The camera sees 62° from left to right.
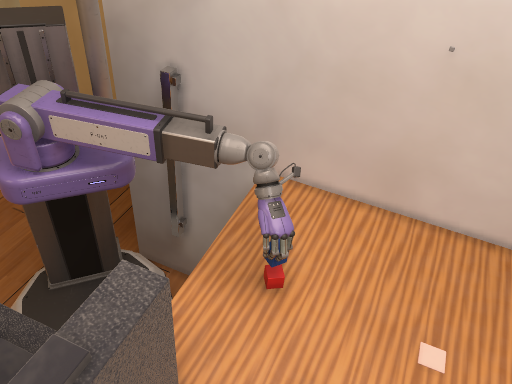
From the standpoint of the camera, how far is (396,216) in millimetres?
1367

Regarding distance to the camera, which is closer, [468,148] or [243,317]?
[243,317]

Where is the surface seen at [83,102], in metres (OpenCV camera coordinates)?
(-0.414, -0.215, 1.029)

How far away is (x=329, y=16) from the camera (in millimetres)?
1110

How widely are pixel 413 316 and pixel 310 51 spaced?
75.1 cm

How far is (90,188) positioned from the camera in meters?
1.162

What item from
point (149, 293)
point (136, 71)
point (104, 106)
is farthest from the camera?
point (136, 71)

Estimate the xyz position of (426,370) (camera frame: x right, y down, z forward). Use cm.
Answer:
(38.6, 40.4, 97.0)

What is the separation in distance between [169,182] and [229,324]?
775 mm

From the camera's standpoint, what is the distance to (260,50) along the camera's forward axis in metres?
1.242

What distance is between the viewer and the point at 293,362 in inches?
37.84

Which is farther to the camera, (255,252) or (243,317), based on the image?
(255,252)

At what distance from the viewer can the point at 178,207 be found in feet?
5.701

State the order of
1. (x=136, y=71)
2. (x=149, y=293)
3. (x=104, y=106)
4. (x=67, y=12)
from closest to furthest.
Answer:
(x=149, y=293), (x=104, y=106), (x=136, y=71), (x=67, y=12)

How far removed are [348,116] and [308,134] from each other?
14.4 centimetres

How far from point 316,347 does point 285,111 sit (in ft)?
2.284

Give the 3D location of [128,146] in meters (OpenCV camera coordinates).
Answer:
(-0.300, -0.107, 1.008)

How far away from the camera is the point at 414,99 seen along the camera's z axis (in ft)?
3.762

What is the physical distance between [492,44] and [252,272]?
80.7 cm

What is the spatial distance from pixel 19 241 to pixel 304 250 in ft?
5.298

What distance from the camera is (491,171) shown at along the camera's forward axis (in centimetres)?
117.6

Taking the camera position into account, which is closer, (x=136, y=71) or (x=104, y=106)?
(x=104, y=106)

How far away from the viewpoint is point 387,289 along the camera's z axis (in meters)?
1.139
